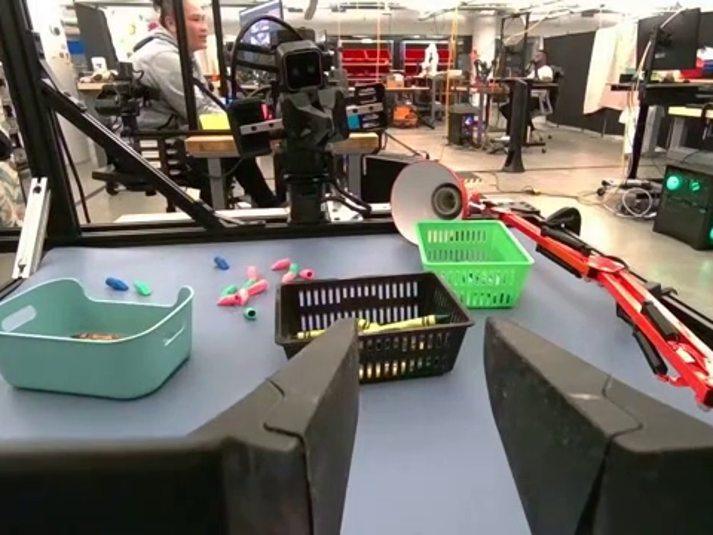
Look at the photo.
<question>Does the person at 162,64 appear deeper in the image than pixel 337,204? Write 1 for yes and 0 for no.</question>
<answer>1</answer>
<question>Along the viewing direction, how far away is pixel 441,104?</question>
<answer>4.42 meters</answer>
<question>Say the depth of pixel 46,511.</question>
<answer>0.04 meters</answer>
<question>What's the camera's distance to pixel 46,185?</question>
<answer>0.70 meters</answer>
